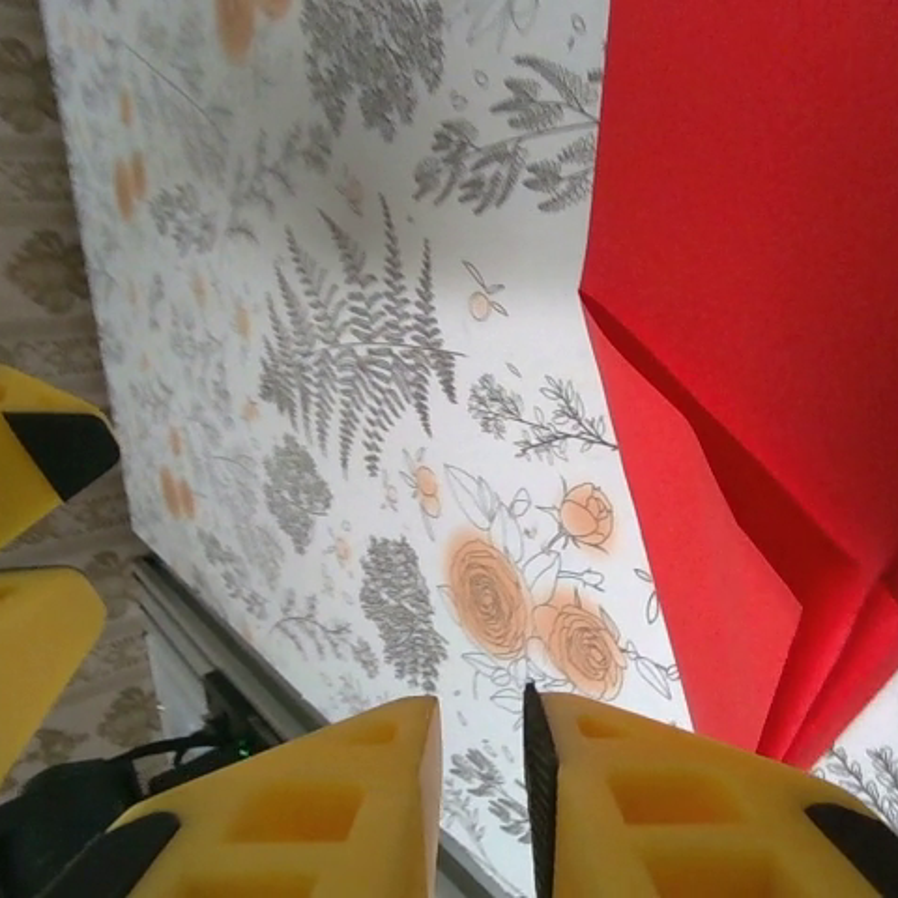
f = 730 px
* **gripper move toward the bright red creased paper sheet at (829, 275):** right 6.1 centimetres; up 4.5 centimetres; forward 5.8 centimetres
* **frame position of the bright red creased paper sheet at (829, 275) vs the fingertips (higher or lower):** higher
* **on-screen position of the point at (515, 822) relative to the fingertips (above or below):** below
